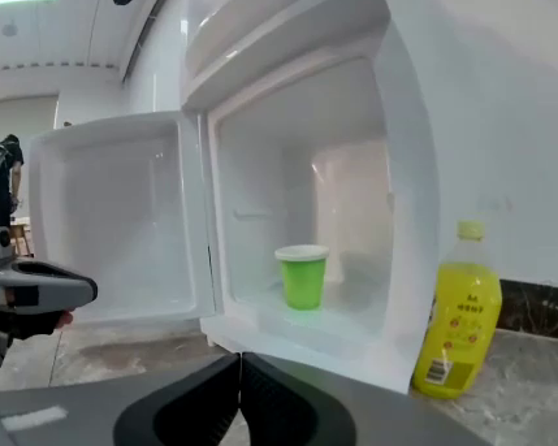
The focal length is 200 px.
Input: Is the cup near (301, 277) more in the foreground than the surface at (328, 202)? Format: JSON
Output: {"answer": true}
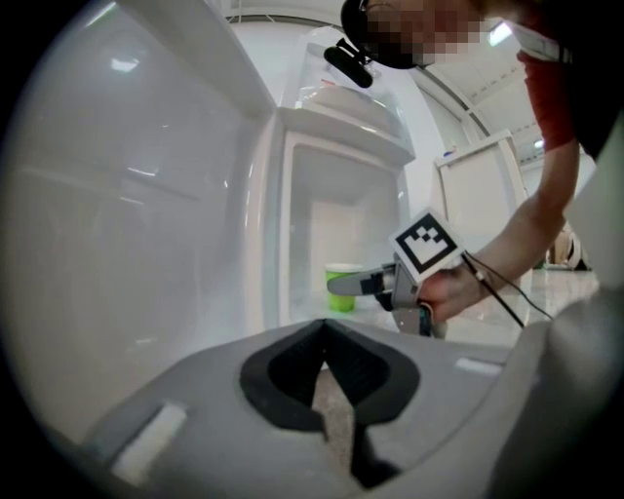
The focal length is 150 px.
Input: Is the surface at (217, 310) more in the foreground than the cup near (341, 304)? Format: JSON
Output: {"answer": true}
